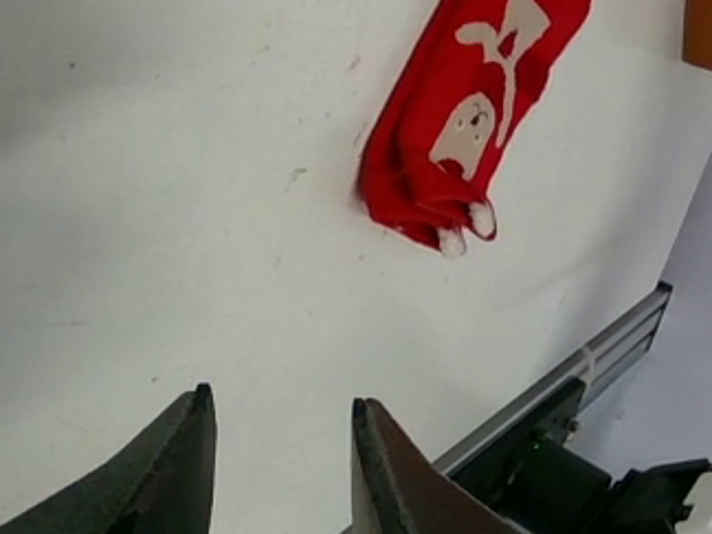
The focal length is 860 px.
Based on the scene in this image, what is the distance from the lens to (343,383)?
366 millimetres

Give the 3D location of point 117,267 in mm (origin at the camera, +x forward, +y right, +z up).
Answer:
(229, -64, 0)

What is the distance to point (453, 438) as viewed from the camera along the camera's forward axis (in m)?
0.51

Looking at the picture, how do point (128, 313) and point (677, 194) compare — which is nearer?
point (128, 313)

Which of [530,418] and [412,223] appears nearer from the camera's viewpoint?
[412,223]

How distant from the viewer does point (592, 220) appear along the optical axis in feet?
1.76

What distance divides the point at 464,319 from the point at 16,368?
0.27 m

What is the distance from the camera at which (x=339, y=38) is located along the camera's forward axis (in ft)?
0.87

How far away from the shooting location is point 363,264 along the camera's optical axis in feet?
1.10

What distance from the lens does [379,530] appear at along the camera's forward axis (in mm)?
87

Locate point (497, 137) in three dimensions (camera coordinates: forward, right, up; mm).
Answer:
(350, 56, 52)

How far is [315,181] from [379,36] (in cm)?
5.1

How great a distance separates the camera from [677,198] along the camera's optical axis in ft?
2.24

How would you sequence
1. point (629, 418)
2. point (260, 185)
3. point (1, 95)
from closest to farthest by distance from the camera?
point (1, 95) → point (260, 185) → point (629, 418)

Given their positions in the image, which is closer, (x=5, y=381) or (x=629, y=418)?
(x=5, y=381)

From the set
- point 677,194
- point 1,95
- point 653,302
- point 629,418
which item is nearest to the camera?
point 1,95

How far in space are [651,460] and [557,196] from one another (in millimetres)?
493

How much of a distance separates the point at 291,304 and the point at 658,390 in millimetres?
631

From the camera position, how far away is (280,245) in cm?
28.6

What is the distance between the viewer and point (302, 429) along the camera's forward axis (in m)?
0.35

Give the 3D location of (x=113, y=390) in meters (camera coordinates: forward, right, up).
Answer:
(0.249, -0.072, -0.036)

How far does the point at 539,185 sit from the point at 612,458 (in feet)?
1.74

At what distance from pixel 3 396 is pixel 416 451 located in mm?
145
